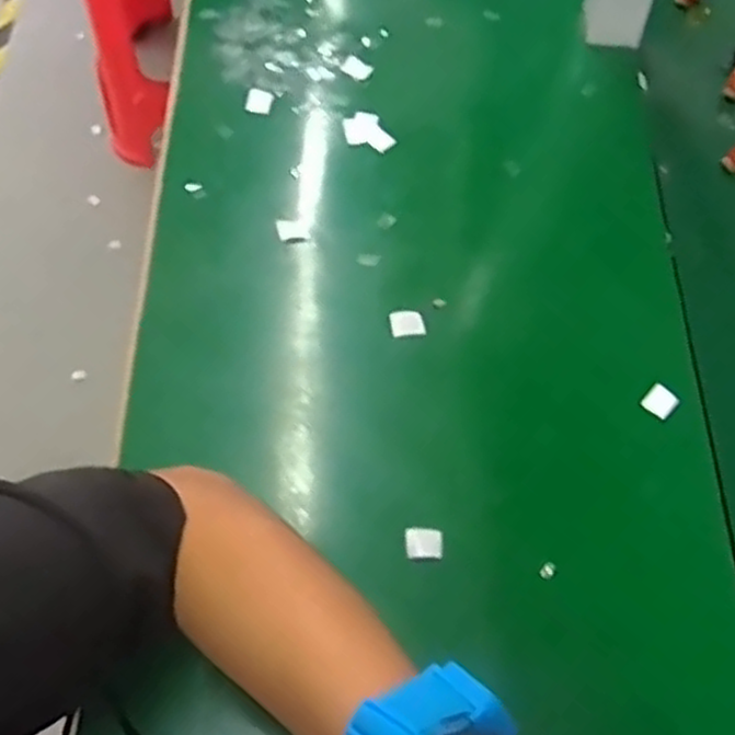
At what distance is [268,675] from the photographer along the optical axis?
0.311m

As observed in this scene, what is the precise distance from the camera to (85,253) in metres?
1.466

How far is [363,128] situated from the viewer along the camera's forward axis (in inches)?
22.94

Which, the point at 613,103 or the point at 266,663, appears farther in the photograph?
the point at 613,103

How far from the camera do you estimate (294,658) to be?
1.025 feet

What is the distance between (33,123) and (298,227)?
128.7 centimetres

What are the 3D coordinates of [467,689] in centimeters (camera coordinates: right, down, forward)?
(3.3, 10.7, 26.1)

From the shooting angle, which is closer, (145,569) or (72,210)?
(145,569)

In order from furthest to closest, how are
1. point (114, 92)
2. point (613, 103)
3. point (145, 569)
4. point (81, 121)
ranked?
point (81, 121) → point (114, 92) → point (613, 103) → point (145, 569)

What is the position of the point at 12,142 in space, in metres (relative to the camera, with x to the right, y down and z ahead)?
(-0.655, -0.414, 1.593)

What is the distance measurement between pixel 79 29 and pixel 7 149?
32.4cm

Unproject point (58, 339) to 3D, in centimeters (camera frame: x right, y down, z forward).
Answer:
(-52.2, -4.5, 143.0)

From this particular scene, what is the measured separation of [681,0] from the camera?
0.667m

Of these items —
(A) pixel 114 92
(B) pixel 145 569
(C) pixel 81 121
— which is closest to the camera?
(B) pixel 145 569

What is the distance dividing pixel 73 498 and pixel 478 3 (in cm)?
51.7

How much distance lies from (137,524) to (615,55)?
513 mm

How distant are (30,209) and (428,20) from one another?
1078 mm

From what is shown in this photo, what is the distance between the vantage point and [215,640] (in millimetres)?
316

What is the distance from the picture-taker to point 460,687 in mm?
260

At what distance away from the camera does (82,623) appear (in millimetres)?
301

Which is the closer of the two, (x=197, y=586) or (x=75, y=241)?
(x=197, y=586)

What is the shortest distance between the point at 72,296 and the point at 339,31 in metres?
0.956

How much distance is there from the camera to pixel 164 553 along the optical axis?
0.313m
